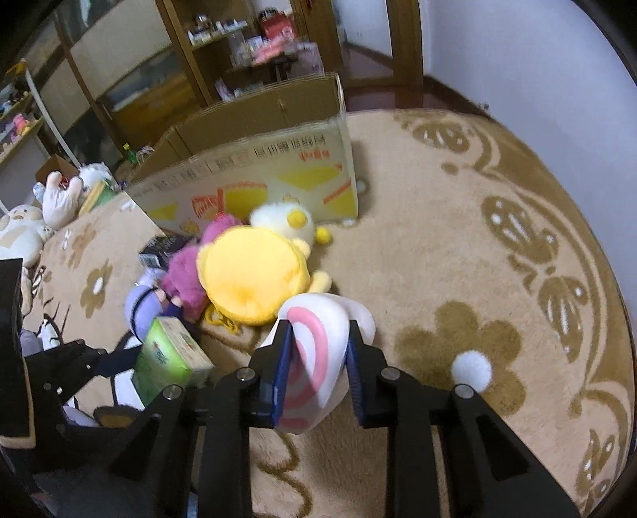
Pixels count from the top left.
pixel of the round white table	not in this picture
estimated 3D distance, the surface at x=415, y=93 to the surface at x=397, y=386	205.6 cm
